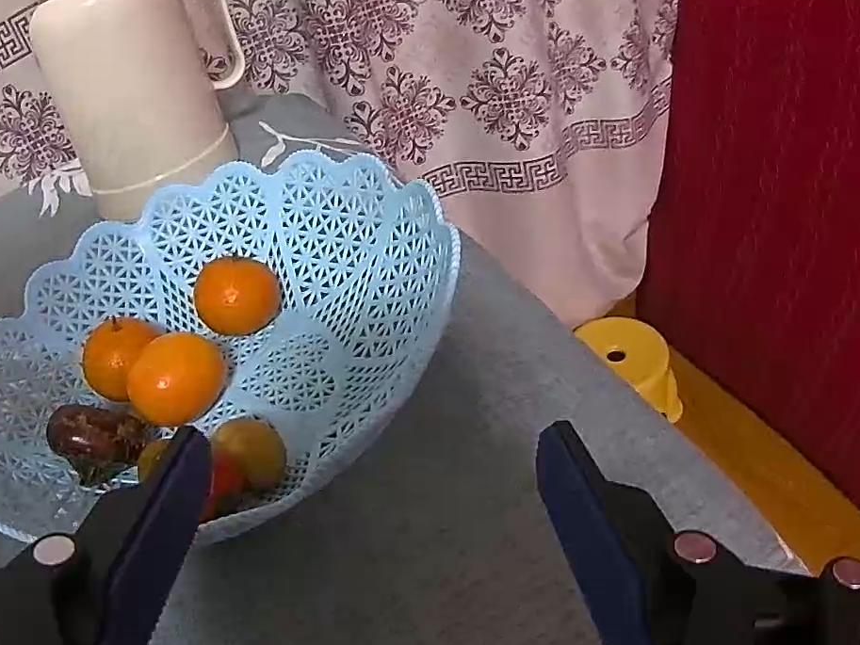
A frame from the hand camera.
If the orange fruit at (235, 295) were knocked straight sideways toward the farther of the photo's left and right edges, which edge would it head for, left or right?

Right

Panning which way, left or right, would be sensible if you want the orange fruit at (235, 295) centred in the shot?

Left

